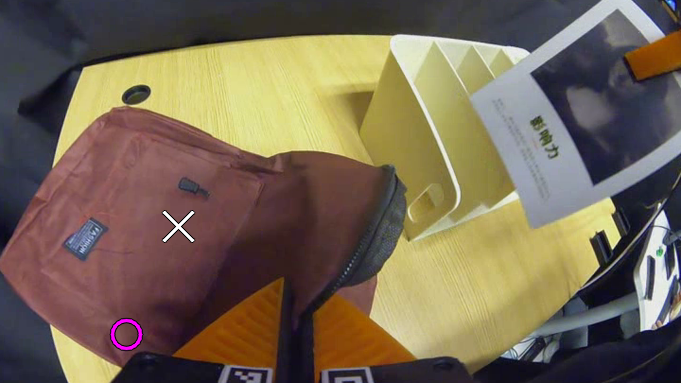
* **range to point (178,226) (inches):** 11.5
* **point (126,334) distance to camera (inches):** 8.6
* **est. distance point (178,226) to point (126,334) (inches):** 6.0
